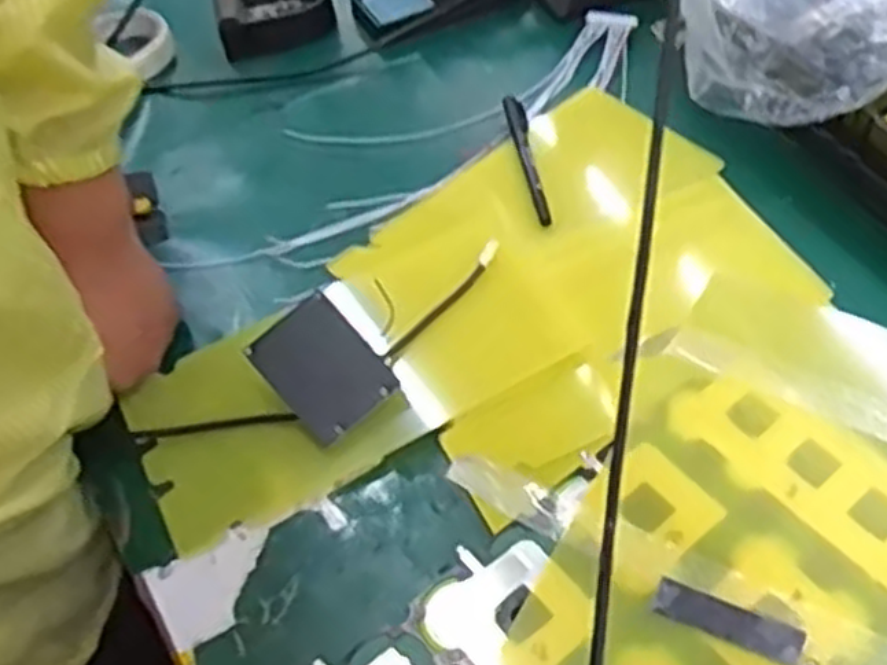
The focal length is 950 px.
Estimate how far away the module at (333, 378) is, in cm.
57.3
